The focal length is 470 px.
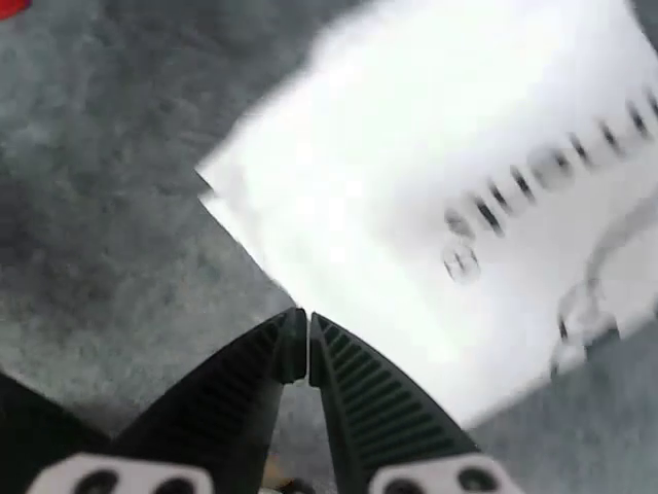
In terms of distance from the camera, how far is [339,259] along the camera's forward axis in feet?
0.717

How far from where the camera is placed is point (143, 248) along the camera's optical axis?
0.219m

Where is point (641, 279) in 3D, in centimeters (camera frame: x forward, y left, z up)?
(21.9, -14.8, -1.7)

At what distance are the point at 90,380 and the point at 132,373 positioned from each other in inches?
0.96

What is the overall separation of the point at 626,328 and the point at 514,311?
5.8 centimetres

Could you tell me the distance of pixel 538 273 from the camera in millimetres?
219

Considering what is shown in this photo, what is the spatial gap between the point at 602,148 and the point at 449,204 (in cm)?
6.4

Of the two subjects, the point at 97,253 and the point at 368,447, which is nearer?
the point at 368,447

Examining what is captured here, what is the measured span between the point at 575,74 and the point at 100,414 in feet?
0.953

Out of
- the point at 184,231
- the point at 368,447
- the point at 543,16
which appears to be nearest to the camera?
the point at 368,447

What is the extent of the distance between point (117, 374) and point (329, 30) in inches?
8.04

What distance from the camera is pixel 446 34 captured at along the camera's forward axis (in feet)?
0.572

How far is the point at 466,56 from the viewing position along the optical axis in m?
0.177

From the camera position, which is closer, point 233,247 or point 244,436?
point 244,436

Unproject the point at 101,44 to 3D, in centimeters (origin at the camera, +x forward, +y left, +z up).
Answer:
(18.1, 8.6, 7.6)

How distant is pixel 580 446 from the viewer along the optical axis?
270mm

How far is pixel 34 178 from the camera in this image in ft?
0.671

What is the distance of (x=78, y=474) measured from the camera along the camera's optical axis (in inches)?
2.70

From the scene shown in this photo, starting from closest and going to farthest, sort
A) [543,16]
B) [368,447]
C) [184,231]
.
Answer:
[368,447] → [543,16] → [184,231]

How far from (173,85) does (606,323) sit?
22.8cm

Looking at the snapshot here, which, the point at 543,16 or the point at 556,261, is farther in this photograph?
the point at 556,261

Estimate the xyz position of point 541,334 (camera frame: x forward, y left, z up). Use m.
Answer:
(0.235, -0.109, -0.046)

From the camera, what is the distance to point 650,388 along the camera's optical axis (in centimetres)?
24.9
